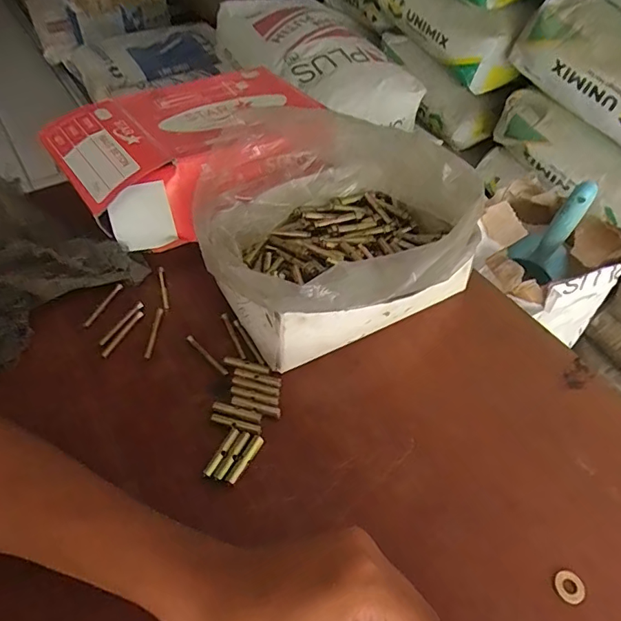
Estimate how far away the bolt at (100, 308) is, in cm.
39.7
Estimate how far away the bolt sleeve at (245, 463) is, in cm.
32.2
